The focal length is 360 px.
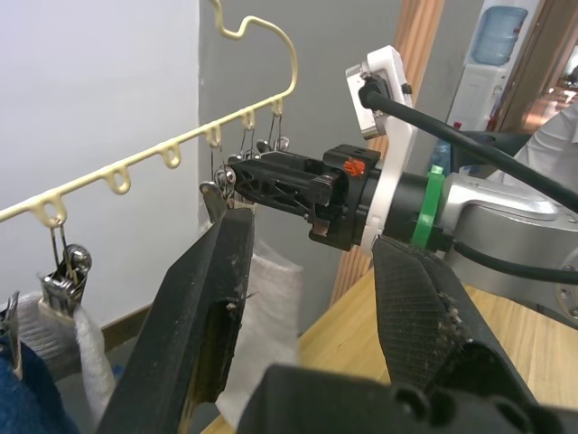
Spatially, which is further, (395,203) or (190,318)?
(395,203)

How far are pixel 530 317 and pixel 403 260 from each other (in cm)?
45.2

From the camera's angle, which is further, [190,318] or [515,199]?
[515,199]

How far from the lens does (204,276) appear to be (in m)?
0.067

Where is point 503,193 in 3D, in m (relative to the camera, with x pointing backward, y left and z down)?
(-0.187, -0.113, -0.012)

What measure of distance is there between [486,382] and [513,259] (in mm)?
146

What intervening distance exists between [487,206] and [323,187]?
0.278 ft

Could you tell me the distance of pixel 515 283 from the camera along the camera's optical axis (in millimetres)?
185

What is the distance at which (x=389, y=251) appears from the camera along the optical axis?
0.310 feet

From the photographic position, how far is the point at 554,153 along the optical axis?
905mm

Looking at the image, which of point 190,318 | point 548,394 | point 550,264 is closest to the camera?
point 190,318

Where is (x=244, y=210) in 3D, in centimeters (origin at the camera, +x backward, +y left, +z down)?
(-9.4, 1.2, -0.2)

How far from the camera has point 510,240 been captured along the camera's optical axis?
179 mm

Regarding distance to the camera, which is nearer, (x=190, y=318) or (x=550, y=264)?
(x=190, y=318)

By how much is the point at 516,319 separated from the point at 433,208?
1.126 ft

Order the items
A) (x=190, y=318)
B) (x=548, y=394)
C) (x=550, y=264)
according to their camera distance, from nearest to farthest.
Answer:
(x=190, y=318) → (x=550, y=264) → (x=548, y=394)

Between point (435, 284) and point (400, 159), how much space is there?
13.2 cm

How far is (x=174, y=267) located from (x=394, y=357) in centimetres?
5.1

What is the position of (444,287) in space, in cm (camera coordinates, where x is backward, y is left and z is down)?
(-7.1, -3.1, 1.4)

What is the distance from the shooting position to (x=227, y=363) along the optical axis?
67 millimetres

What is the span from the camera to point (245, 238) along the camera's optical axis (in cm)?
7.9

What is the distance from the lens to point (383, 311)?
89mm

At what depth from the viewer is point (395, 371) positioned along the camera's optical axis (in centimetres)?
7.7
